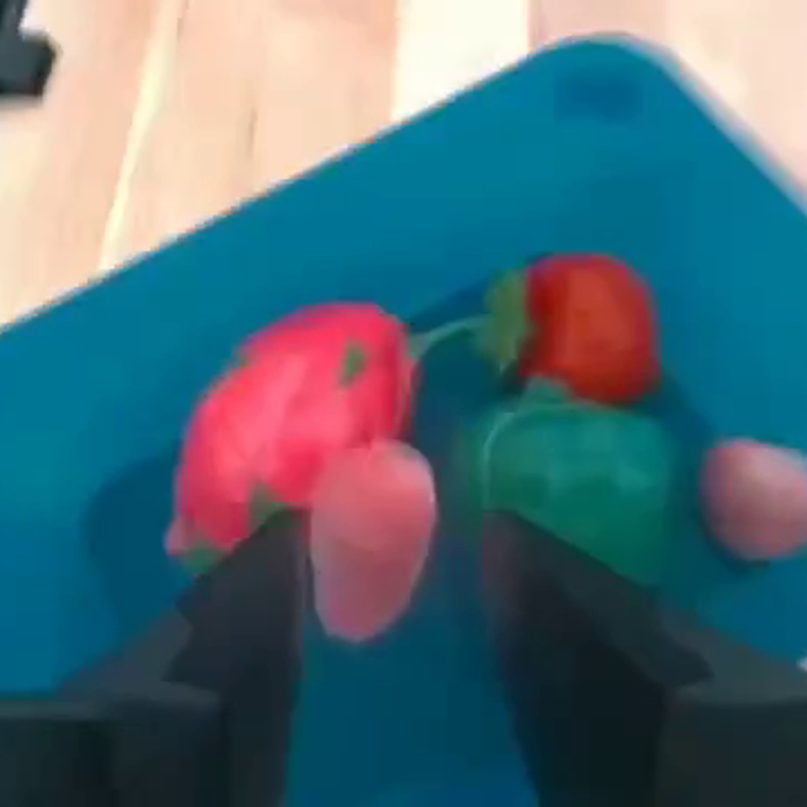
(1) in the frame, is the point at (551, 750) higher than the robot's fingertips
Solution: No.
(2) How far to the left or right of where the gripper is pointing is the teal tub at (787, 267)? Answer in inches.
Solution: Maybe 3.2 in right.
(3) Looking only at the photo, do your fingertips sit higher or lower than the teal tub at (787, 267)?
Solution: In the photo, the fingertips appear lower than the teal tub at (787, 267).
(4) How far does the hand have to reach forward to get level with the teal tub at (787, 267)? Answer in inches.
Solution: 2.1 in or so.
